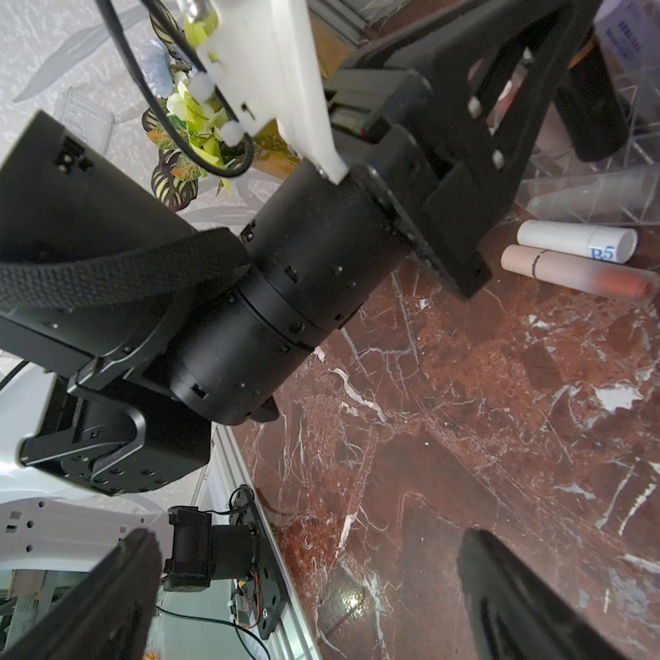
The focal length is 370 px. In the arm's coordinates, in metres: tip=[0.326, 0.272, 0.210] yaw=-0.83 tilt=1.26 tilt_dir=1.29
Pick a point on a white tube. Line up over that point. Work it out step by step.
White tube: pixel (607, 243)
Where the gripper would land: (647, 546)
Gap right in the picture ≈ 0.039 m, after correcting for the viewing angle (in raw pixels, the point is left of the landing spot)
Gap up in the picture ≈ 0.148 m
Picture right, in the arm's axes = (cos(yaw), sin(yaw)) = (cos(-0.83), sin(-0.83)) = (0.675, -0.738)
Picture up, in the arm's axes = (-sin(yaw), cos(yaw)) = (0.738, 0.675)
Move = gap right × picture right + gap up × picture up = 0.039 × (0.675, -0.738) + 0.148 × (0.738, 0.675) = (0.136, 0.071) m
New position = tip + move = (0.326, 0.272) + (0.136, 0.071) = (0.462, 0.343) m
Length of the move = √(0.136² + 0.071²) = 0.153 m
Lined up to begin with (within 0.02 m)? 0.153 ≥ 0.02, so no
